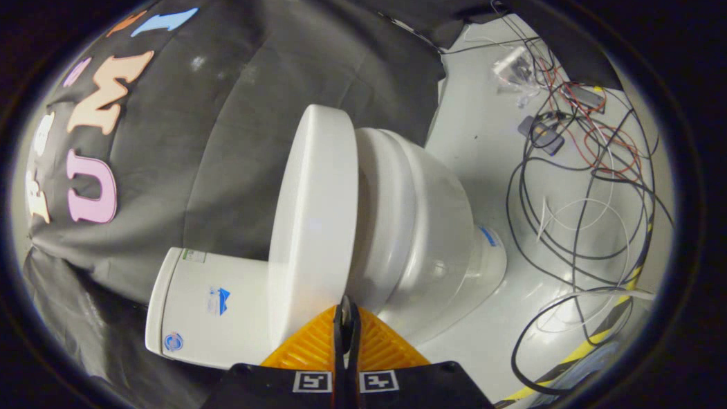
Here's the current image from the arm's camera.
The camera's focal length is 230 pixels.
* **real distance the point at (539, 267) to the point at (485, 203):** 22.6 cm
* **proximity winner the point at (315, 78) vs the point at (384, 239):** the point at (384, 239)
* **the point at (438, 156) observed depth:** 69.0 cm
* **the point at (445, 93) distance from lens:** 72.5 cm
* **the point at (539, 267) observed depth:** 32.9 cm
